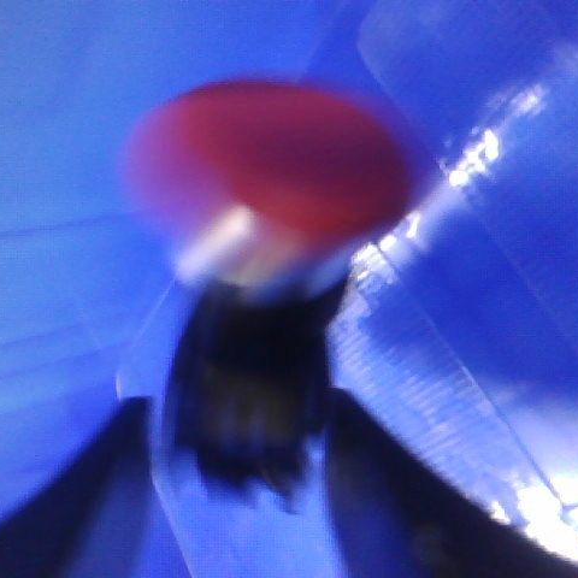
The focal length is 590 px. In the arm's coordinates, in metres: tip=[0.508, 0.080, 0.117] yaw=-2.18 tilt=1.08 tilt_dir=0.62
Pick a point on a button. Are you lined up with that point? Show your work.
Button: pixel (265, 241)
Where the gripper would land if lowered vertically: (239, 438)
Error right in the image ≈ 0.008 m
Error up in the image ≈ 0.038 m
Image right, in the arm's axes = (cos(yaw), sin(yaw)) = (cos(-2.18), sin(-2.18)) = (-0.572, -0.820)
Image up, in the arm's axes = (-sin(yaw), cos(yaw)) = (0.820, -0.572)
Move = error right × image right + error up × image up = 0.008 × (-0.572, -0.820) + 0.038 × (0.820, -0.572) = (0.027, -0.028) m
New position = tip + move = (0.508, 0.080) + (0.027, -0.028) = (0.535, 0.052) m
Length of the move = √(0.027² + (-0.028)²) = 0.039 m
Lined up (within 0.02 m)? 0.039 ≥ 0.02, so no
